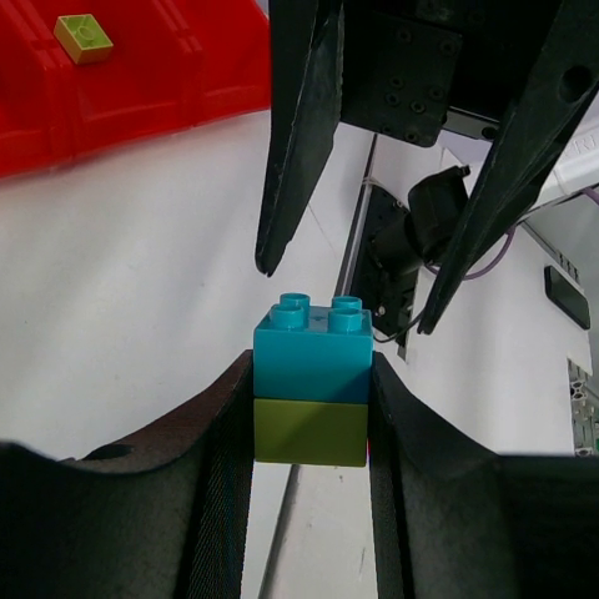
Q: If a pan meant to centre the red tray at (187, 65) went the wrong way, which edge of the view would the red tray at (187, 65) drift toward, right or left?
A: left
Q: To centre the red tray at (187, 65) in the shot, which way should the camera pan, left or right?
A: left
